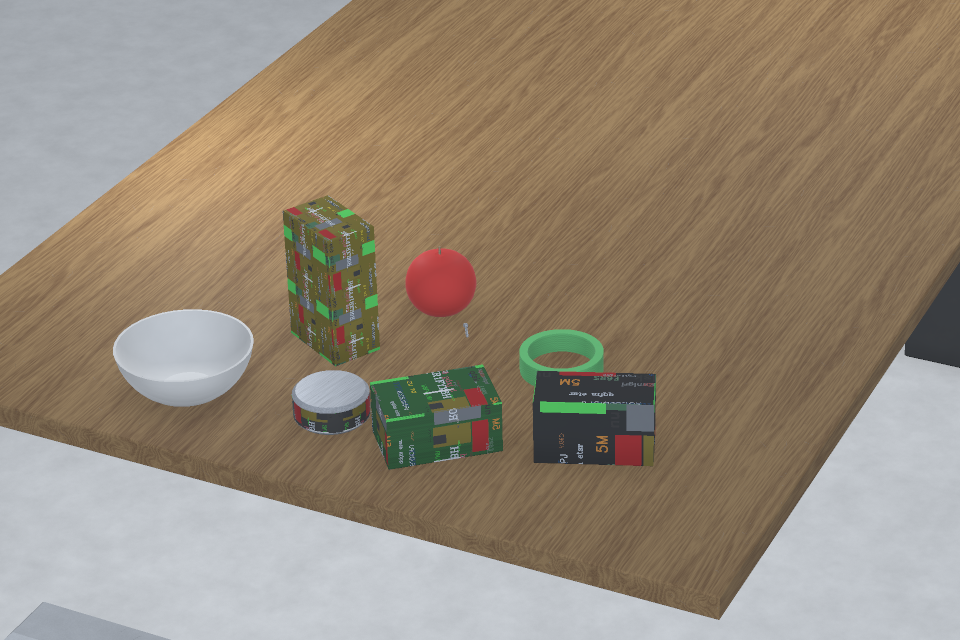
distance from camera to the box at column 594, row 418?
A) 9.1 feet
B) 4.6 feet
A
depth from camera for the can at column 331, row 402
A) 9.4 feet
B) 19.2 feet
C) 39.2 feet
A
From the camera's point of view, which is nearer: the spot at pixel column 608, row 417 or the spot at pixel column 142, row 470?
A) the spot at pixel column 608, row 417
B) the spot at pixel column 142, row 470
A
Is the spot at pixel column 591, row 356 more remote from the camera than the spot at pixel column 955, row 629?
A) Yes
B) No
B
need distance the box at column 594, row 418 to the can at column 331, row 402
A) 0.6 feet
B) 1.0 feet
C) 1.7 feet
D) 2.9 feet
B
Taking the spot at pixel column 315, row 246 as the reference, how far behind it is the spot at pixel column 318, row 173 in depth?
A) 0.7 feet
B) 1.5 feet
B
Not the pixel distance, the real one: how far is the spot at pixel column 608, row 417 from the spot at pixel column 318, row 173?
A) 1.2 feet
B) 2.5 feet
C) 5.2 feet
B
